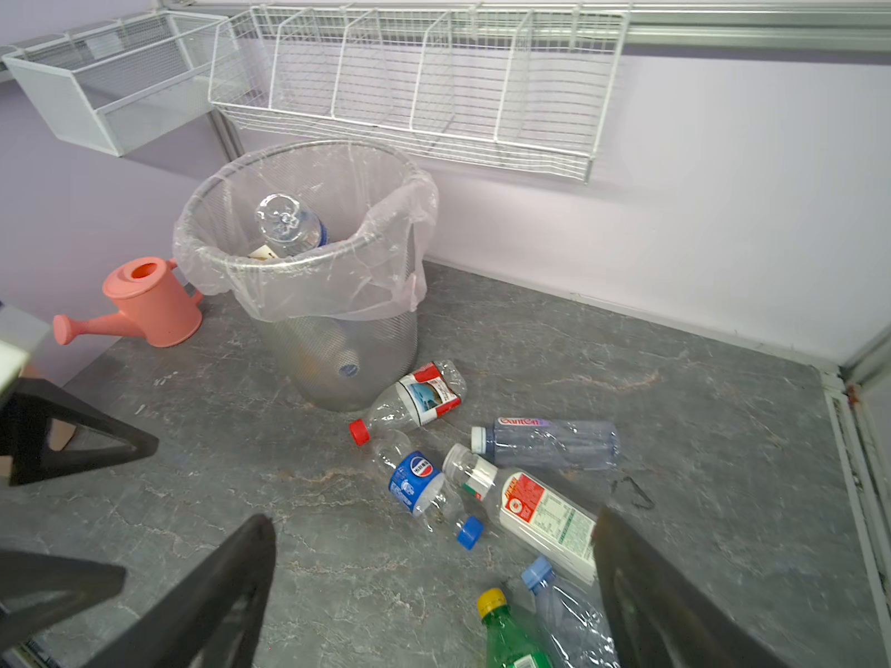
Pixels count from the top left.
**Question:** Give the straight-line distance between the red label at column 525, row 490 and the tool tip. Roughly is fine. Say it as you would aloud.
**Answer:** fourteen inches

